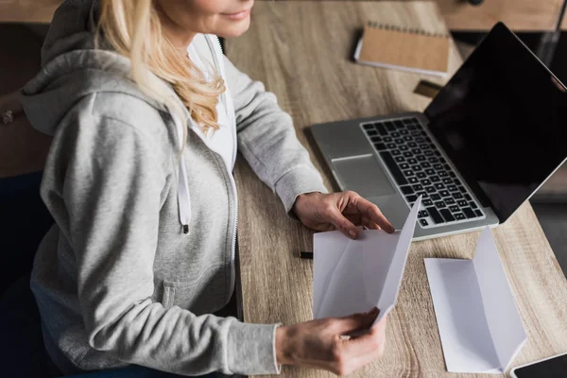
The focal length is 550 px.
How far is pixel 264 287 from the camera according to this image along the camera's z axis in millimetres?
861

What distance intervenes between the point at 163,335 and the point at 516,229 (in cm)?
64

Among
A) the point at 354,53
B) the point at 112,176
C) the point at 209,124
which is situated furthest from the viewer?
the point at 354,53

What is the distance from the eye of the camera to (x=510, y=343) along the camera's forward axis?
76 centimetres

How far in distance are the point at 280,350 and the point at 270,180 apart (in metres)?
0.36

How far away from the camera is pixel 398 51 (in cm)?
135

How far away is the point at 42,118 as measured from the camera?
715 mm

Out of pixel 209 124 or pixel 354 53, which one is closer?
pixel 209 124

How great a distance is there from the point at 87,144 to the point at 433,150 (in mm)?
696

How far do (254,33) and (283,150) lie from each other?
479 millimetres

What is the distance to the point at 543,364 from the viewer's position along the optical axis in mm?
784

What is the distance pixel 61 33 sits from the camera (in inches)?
30.5

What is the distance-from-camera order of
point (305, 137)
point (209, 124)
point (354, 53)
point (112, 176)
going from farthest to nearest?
point (354, 53), point (305, 137), point (209, 124), point (112, 176)

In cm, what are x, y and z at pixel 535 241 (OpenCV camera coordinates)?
(44, 9, 97)

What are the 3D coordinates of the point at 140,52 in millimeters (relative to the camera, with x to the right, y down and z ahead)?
(-174, -166, 668)

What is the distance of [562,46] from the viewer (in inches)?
63.7

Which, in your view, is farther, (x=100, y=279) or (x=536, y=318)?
(x=536, y=318)

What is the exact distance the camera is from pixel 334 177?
1044 mm

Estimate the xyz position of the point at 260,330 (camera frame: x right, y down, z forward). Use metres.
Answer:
(-0.03, 0.19, 0.73)

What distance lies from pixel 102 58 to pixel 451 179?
2.18ft

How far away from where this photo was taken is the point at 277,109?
3.65 ft

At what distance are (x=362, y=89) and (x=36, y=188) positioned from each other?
2.36 feet
